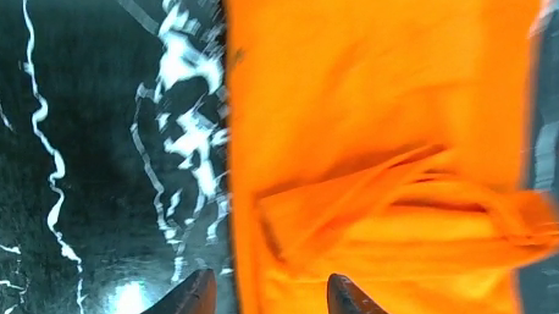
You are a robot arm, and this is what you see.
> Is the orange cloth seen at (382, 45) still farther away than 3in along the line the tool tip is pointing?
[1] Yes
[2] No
1
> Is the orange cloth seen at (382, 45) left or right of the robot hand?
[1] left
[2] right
2
